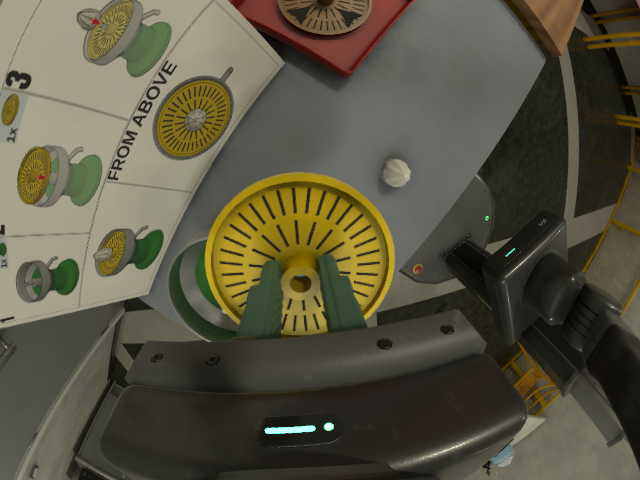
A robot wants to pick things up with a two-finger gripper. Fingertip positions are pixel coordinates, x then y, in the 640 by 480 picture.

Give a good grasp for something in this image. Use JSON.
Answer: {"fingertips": [[374, 174], [412, 169]]}

